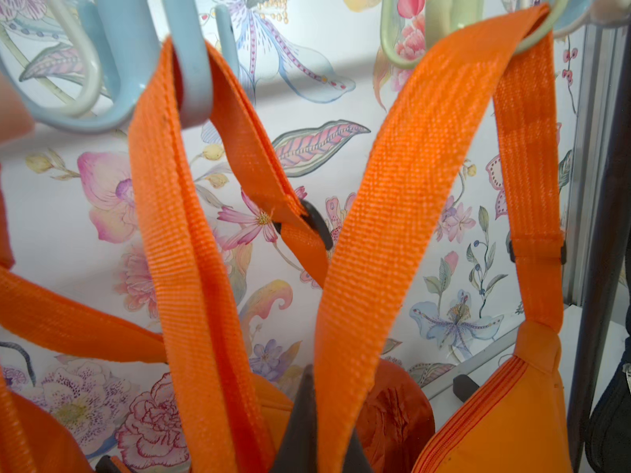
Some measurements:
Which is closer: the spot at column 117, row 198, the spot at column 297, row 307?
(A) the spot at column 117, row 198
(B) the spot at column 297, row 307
A
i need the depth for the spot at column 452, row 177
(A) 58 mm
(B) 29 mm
A
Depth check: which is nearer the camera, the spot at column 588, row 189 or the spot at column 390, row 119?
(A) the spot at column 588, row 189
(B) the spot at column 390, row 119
B
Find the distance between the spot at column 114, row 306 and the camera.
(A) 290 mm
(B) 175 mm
A
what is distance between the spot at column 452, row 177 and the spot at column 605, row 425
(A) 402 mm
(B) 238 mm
A
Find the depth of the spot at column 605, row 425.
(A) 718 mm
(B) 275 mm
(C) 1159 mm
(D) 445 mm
B
